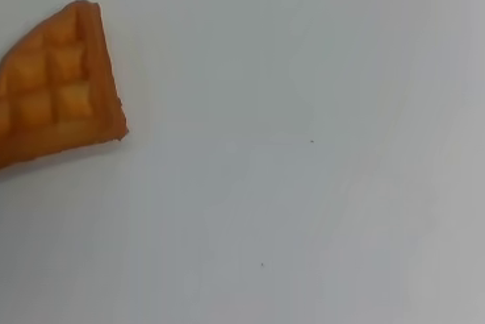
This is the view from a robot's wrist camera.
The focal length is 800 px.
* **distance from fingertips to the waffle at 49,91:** 0.339 meters
